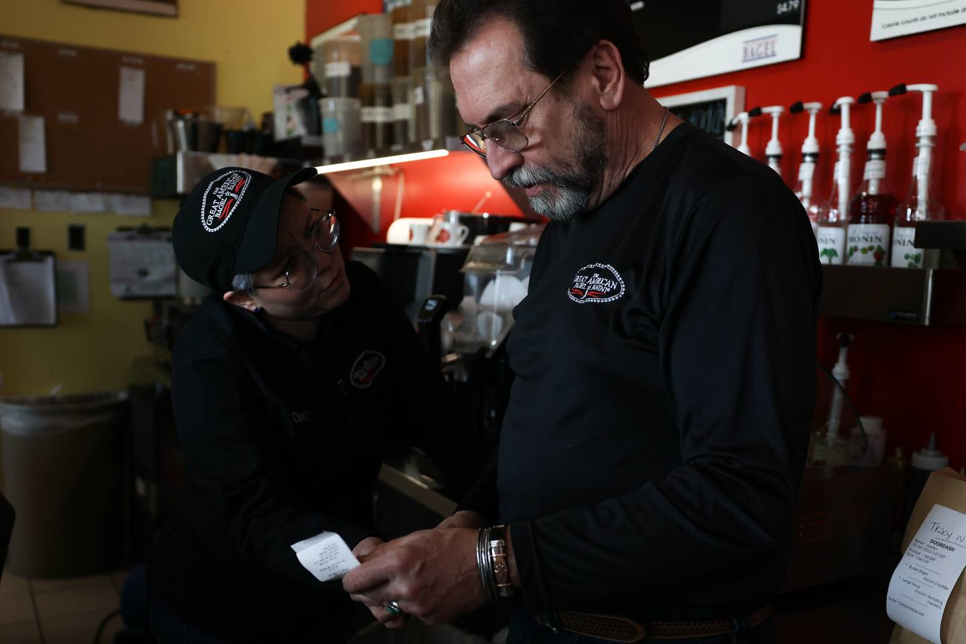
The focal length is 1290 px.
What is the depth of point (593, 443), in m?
1.707
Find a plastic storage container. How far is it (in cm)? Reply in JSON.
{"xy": [433, 103], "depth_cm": 329.4}
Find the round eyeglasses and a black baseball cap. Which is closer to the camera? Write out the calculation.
Round eyeglasses: at (503, 131), depth ~ 179.5 cm
Black baseball cap: at (231, 225), depth ~ 210.4 cm
Depths: 179.5 < 210.4
Answer: round eyeglasses
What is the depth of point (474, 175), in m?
3.715
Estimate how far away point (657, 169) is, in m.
1.742
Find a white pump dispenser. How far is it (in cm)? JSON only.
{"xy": [920, 187], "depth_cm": 228.0}
